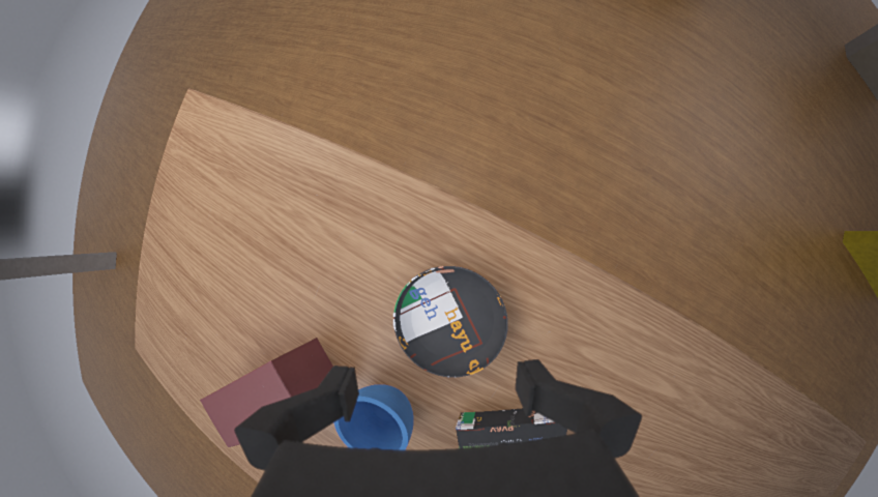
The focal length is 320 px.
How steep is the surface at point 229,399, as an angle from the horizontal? 0°
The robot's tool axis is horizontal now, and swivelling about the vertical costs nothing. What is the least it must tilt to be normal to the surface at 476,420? 0°
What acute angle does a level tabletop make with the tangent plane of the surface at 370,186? 0°
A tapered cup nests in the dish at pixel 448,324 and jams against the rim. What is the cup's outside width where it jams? 4 inches
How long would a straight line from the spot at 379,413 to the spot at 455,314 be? 5 inches
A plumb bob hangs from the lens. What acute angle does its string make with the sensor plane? 78°
